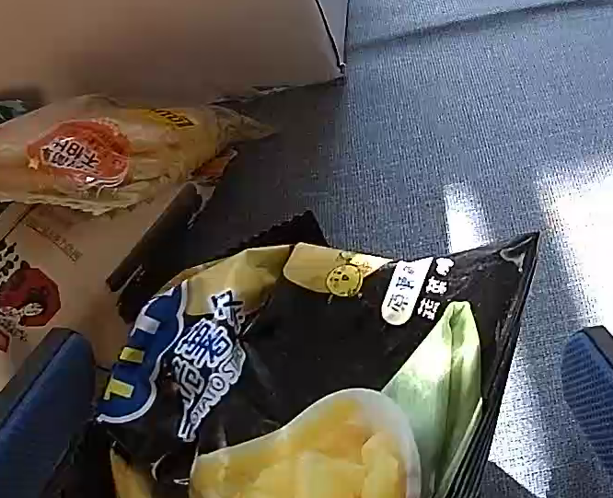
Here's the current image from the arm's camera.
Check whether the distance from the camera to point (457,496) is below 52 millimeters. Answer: No
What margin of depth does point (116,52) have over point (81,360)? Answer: 75 millimeters
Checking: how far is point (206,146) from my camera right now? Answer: 145 millimeters
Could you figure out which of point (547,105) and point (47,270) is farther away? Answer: Point (547,105)
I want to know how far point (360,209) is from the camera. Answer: 164 millimeters
